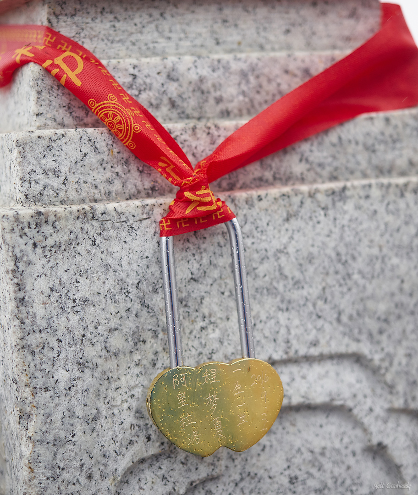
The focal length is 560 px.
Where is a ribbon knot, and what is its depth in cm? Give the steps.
Position in the image: (194, 207)
Endpoints: (159, 227), (217, 197)
Size in pixels = sqrt((217 - 159)^2 + (227 - 197)^2) = 65 px
Real size ≈ 2.5 cm
Depth = focal length * real size / size in pixels = 560 * 2.5 / 65 = 21.5 cm
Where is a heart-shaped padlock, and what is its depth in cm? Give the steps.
Position in the image: (214, 384)
Endpoints: (216, 450), (226, 224)
Size in pixels = sqrt((226 - 216)^2 + (450 - 224)^2) = 226 px
Real size ≈ 8.6 cm
Depth = focal length * real size / size in pixels = 560 * 8.6 / 226 = 21.3 cm
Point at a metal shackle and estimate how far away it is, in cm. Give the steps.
Position in the image: (239, 295)
Endpoints: (181, 365), (233, 218)
Size in pixels = sqrt((233 - 181)^2 + (365 - 218)^2) = 156 px
Real size ≈ 6.0 cm
Depth = focal length * real size / size in pixels = 560 * 6.0 / 156 = 21.5 cm
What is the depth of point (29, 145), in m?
0.214
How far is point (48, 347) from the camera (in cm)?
21.2
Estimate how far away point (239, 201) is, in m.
0.239
